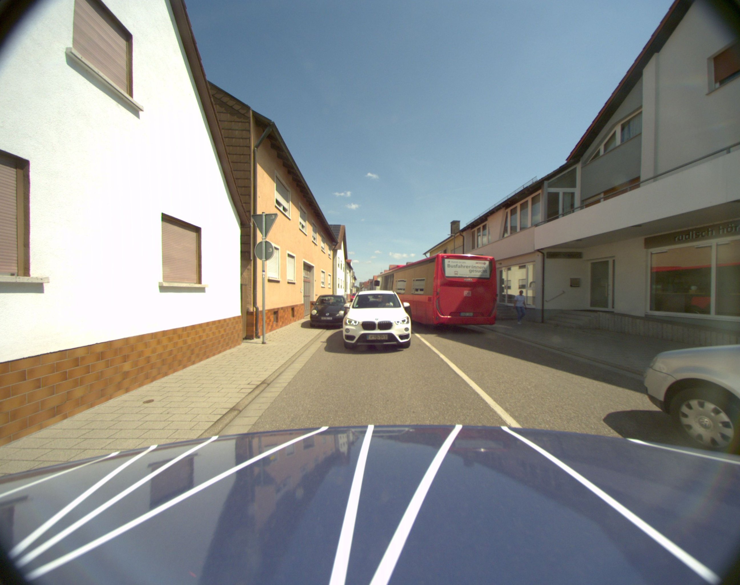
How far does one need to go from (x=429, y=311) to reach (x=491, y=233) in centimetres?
1085

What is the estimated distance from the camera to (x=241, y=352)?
708cm

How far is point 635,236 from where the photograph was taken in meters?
8.86

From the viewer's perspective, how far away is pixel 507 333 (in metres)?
10.8

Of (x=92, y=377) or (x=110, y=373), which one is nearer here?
(x=92, y=377)

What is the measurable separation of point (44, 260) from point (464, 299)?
9.38 meters

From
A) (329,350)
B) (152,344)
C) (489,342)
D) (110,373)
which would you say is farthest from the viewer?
(489,342)

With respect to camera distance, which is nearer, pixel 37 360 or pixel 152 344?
pixel 37 360

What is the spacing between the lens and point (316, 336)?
9.92 meters

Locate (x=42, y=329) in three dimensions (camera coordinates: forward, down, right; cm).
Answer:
(284, 37, -359)

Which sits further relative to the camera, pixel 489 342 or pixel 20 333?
pixel 489 342

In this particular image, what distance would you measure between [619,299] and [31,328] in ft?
51.4

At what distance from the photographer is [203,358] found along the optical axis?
18.6 feet

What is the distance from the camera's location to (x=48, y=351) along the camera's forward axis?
9.47 feet

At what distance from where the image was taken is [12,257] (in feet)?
8.63

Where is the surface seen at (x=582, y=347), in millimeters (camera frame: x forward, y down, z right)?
(8035, 1605, 6533)

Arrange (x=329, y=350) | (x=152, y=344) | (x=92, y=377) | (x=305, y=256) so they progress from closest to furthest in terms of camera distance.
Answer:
(x=92, y=377), (x=152, y=344), (x=329, y=350), (x=305, y=256)

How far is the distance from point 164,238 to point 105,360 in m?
2.22

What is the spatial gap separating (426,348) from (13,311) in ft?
24.2

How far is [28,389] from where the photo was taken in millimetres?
2696

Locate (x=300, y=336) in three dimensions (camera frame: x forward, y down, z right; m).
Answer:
(9.80, 1.53, -2.67)

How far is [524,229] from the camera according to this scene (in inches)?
574

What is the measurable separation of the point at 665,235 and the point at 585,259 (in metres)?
3.44
